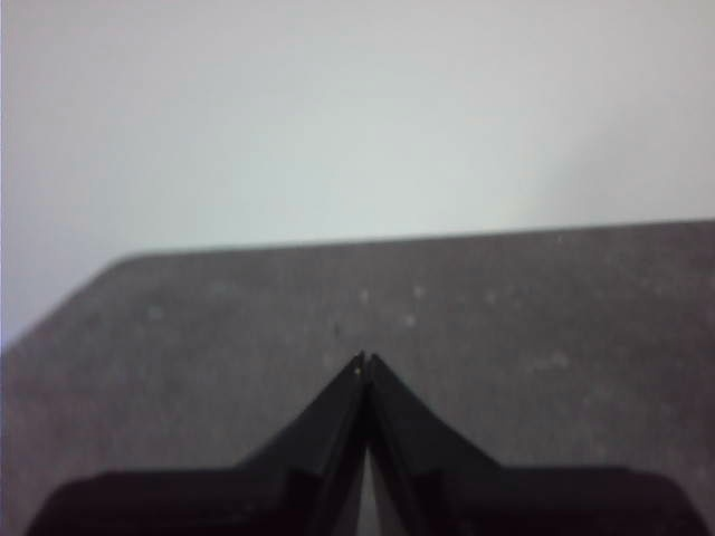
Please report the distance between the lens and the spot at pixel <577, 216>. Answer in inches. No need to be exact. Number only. 30
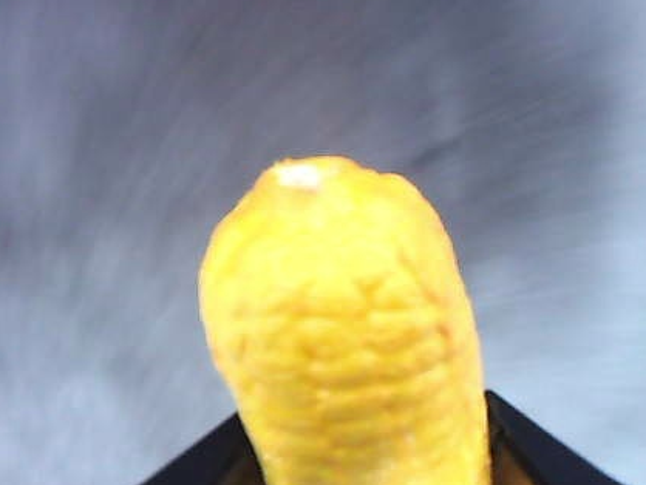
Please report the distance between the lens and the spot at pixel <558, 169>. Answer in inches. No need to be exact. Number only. 6
